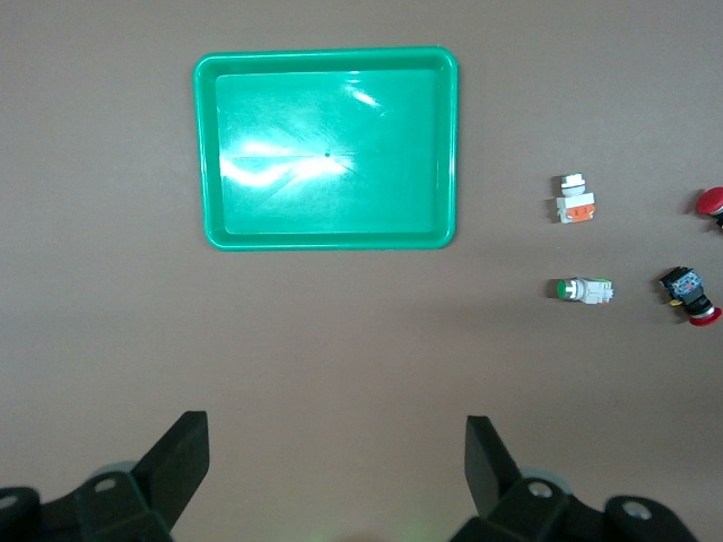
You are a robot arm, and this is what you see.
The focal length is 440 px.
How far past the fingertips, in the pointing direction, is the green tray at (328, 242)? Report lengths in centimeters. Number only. 44
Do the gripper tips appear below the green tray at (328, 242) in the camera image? yes
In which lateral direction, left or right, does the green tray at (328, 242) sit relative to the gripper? left
